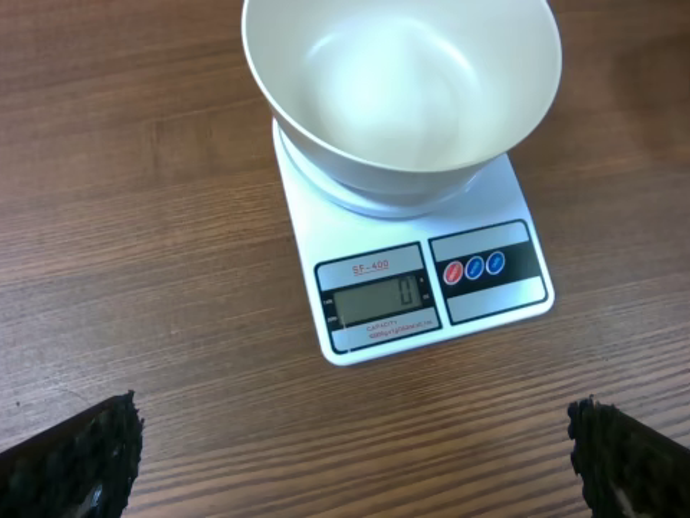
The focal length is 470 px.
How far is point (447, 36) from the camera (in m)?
0.305
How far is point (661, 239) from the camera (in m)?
0.336
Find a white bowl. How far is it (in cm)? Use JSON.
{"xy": [410, 84], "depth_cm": 30.2}
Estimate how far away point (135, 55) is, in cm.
33.8
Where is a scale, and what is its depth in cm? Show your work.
Location: (426, 272)
Opposite edges: (300, 247), (520, 192)
Size in pixels = √((520 - 300)² + (247 - 192)²) = 227 px
Physical size ≈ 14.9 cm
Depth = focal length × physical size / size in pixels = 470 × 14.9 / 227 = 30.9 cm
